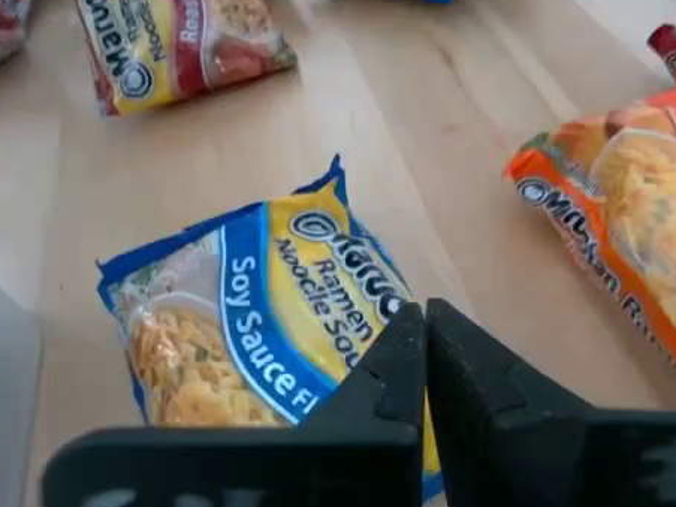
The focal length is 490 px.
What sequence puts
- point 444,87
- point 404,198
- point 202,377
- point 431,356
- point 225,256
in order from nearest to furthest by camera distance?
point 431,356 < point 202,377 < point 225,256 < point 404,198 < point 444,87

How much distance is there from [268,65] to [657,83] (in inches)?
8.40

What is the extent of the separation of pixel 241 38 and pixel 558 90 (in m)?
0.18

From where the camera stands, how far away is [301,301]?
0.563 ft

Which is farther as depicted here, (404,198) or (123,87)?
(123,87)

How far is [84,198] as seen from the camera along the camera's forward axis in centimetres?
27.2

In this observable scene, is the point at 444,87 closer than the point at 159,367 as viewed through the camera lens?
No

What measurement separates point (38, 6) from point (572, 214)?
1.468ft

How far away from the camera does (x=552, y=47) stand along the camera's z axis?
0.27 m

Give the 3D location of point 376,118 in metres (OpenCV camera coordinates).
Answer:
(0.021, -0.073, 0.263)

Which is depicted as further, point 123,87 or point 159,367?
point 123,87

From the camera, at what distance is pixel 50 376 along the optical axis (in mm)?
211

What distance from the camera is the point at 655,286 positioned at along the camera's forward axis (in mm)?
148

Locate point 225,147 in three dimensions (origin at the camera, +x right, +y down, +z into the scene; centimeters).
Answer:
(-6.2, -5.8, 27.3)

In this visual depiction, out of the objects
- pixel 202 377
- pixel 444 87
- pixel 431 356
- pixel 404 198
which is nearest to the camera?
pixel 431 356

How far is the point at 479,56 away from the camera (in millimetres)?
276

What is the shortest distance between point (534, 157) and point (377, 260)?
0.254 ft

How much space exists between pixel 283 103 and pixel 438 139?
0.10m

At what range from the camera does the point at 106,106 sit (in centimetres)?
28.7

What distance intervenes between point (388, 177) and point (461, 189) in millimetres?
36

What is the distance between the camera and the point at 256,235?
0.19 metres

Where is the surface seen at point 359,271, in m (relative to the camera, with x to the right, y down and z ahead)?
(0.008, 0.006, 0.175)

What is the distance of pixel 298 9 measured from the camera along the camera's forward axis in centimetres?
33.8
